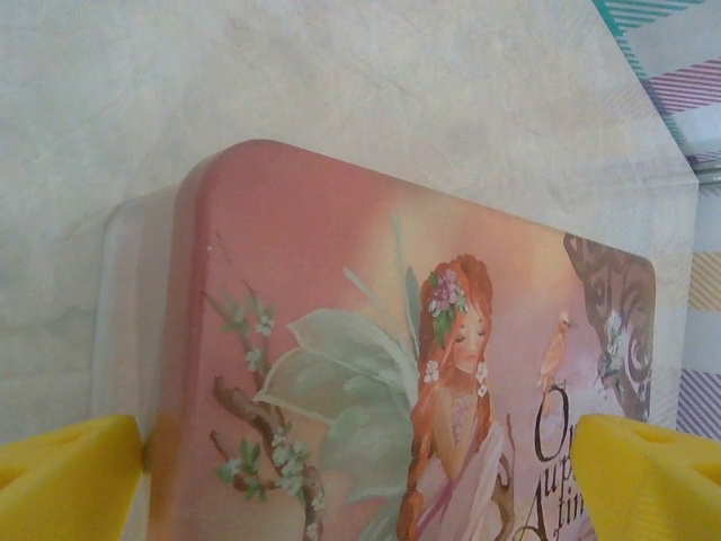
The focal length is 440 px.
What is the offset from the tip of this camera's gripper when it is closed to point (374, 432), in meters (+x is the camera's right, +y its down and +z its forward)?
(0.004, 0.000, 0.004)

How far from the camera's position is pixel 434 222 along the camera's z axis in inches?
4.37

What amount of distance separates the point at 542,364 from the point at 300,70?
0.487 feet

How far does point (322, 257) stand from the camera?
3.51 inches

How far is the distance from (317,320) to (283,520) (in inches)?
1.48

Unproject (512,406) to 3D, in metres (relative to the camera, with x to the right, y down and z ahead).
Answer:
(0.048, 0.041, 0.134)

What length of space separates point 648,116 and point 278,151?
0.534 metres

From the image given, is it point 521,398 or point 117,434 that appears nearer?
point 117,434

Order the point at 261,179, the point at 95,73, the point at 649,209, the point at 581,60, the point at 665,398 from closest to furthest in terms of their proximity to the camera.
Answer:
the point at 261,179 < the point at 95,73 < the point at 581,60 < the point at 649,209 < the point at 665,398

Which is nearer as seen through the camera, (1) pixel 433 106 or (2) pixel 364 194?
(2) pixel 364 194

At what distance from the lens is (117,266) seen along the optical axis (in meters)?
0.125

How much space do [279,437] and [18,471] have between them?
41 millimetres

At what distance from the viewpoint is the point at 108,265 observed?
5.23 inches

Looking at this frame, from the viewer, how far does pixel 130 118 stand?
0.467 feet

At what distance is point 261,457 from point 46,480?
3.3cm

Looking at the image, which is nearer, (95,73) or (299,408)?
(299,408)

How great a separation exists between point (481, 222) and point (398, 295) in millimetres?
39

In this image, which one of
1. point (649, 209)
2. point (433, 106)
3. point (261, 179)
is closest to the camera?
point (261, 179)

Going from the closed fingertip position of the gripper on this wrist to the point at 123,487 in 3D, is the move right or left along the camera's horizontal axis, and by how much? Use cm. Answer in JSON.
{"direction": "left", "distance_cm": 4.6}

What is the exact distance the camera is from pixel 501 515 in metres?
0.132

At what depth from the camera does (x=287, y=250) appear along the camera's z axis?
0.277 ft

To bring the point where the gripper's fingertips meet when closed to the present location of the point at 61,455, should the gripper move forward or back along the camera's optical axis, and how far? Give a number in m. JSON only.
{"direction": "back", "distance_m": 0.021}

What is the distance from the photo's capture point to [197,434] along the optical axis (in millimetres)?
73

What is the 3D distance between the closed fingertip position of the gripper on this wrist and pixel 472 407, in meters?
0.042

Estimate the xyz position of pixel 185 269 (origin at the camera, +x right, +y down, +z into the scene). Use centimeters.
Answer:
(-2.9, 0.0, 7.6)

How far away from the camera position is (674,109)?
54.6cm

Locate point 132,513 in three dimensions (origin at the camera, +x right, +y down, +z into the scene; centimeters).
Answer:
(-4.6, 5.0, 9.1)
